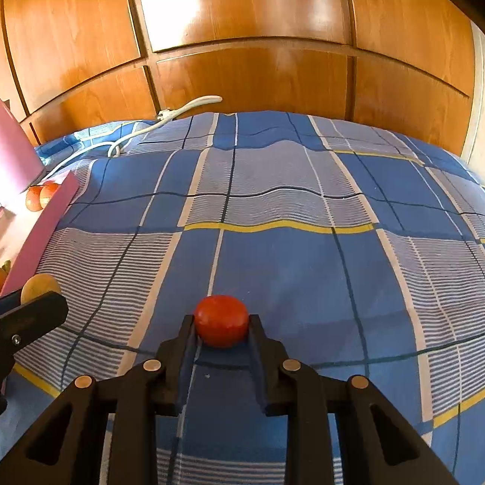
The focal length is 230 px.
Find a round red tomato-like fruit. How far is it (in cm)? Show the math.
Pixel: (222, 321)
Endpoints: (194, 322), (249, 322)
Span in the image = 249 - 194 = 55 px
Real span ~ 2.7 cm
Depth = focal length * real span / span in the image = 230 * 2.7 / 55 = 11.3 cm
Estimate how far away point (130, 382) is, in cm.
6.6
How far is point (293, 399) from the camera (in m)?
0.062
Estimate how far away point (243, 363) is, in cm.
11.2
